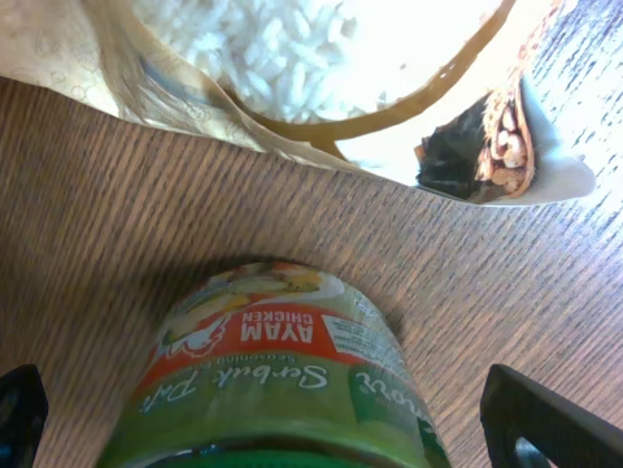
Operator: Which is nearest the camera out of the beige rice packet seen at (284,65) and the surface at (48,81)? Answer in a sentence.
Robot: Comparing the beige rice packet seen at (284,65) and the surface at (48,81), the smaller distance from the camera belongs to the beige rice packet seen at (284,65).
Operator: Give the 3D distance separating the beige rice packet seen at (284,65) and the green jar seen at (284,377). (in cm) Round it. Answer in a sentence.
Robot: A string stretched from the beige rice packet seen at (284,65) to the green jar seen at (284,377) would measure 5 cm.
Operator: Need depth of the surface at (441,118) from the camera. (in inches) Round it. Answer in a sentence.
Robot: Measured from the camera, the surface at (441,118) is 3 in away.
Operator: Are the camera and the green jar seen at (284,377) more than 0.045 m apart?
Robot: yes
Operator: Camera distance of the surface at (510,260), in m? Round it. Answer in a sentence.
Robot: Measured from the camera, the surface at (510,260) is 0.11 m away.
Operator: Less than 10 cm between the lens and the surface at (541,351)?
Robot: no
